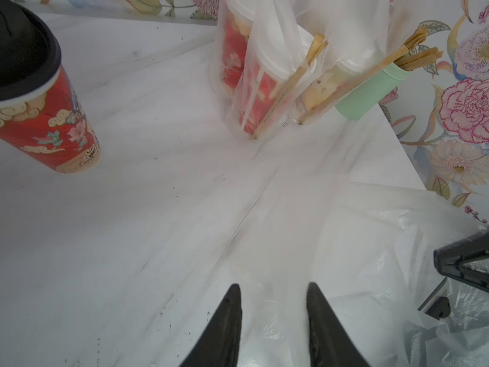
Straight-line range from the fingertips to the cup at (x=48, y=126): 9.8 in.
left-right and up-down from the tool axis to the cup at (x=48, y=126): 8.3 in to the left and 1.7 in up.
